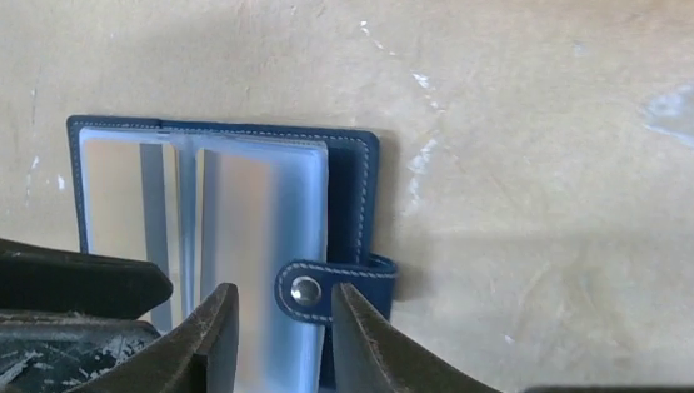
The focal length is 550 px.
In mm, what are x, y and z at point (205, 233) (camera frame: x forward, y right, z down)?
(216, -58, 15)

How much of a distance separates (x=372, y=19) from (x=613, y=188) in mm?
92

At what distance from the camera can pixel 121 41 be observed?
0.772 feet

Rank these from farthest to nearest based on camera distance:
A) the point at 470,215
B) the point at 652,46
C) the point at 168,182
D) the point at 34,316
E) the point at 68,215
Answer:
the point at 68,215 > the point at 168,182 > the point at 470,215 > the point at 652,46 > the point at 34,316

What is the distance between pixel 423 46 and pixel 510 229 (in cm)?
6.5

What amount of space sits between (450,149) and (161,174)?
11.7 centimetres

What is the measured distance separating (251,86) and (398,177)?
0.068m

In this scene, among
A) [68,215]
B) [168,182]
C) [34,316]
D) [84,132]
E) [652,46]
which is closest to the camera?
[34,316]

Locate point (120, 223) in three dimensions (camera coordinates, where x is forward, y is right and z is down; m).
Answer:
(0.237, -0.103, 0.012)

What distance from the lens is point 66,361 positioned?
0.130 meters

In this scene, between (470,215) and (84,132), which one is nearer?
(470,215)

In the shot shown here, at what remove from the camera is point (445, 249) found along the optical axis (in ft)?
0.618

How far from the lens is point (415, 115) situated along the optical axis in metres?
0.186

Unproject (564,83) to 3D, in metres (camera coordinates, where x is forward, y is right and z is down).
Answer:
(0.167, 0.062, -0.032)

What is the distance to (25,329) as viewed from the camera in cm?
12.5

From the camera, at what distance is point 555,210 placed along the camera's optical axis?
0.173 metres

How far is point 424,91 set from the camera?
0.604 ft

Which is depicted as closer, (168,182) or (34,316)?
(34,316)

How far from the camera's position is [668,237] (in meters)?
0.161

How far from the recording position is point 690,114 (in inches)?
6.13

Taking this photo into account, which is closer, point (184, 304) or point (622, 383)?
point (622, 383)

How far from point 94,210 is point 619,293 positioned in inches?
8.41

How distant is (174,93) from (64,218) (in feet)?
0.334
